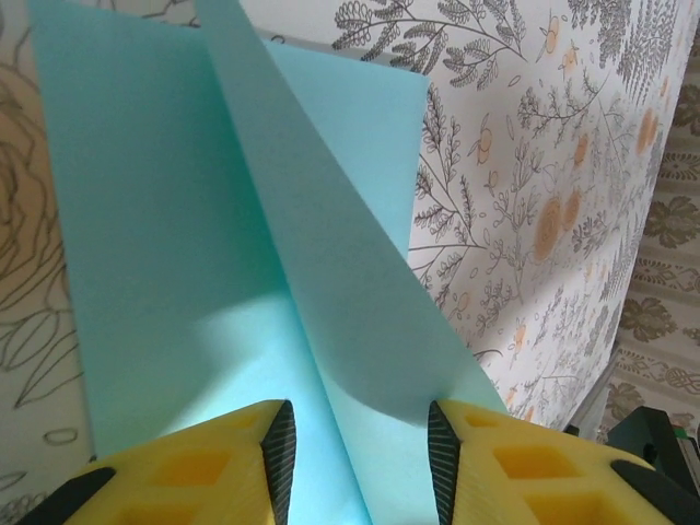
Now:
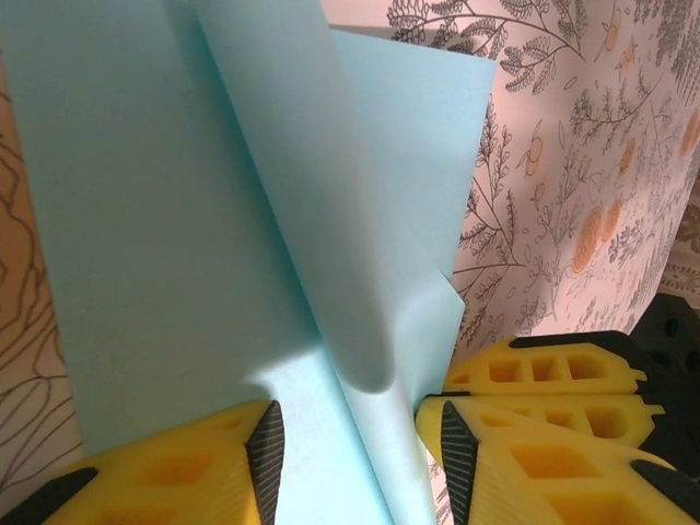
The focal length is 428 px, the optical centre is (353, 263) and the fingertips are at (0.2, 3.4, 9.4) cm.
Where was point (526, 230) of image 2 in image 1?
[483, 214]
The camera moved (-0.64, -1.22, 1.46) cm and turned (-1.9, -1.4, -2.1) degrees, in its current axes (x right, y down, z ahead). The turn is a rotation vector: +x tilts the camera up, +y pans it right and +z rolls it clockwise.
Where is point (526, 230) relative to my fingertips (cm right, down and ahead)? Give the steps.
In image 1: (483, 214)
Lens distortion: small
With the camera's turn undone = (483, 214) rotated by (1.9, 1.4, 2.1) degrees = (497, 204)
Shift in x = 497 - 526 = -29 px
Pixels from centre = 497 - 353 = 144 px
Depth = (focal length × move right - pixels from centre × move ahead) / shift = (428 × (-0.64) - 144 × 1.46) / (-29) = (-273.92 - 210.24) / (-29) = -484.16 / (-29) = 16.7 cm
Right of the camera = (x - centre x) × depth / focal length = (526 - 353) × 16.7 / 428 = 6.8 cm
Down from the camera = (y - centre y) × depth / focal length = (230 - 263) × 16.7 / 428 = -1.3 cm
From the fingertips = (right, down, depth) - fingertips = (6.8, -1.3, 16.7) - (0.2, 3.4, 9.4) = (6.6, -4.7, 7.3) cm
Would closing now pinch that exact spot? no
